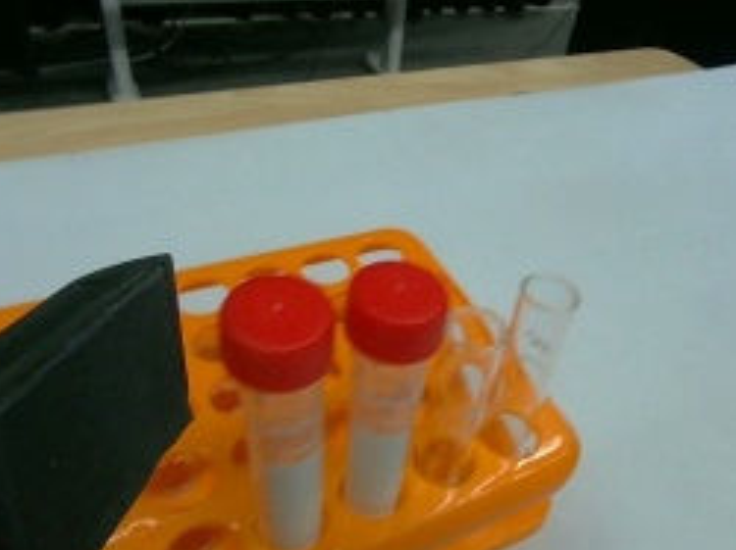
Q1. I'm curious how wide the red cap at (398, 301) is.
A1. Approximately 19 mm.

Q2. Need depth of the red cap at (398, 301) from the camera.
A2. Approximately 125 mm.

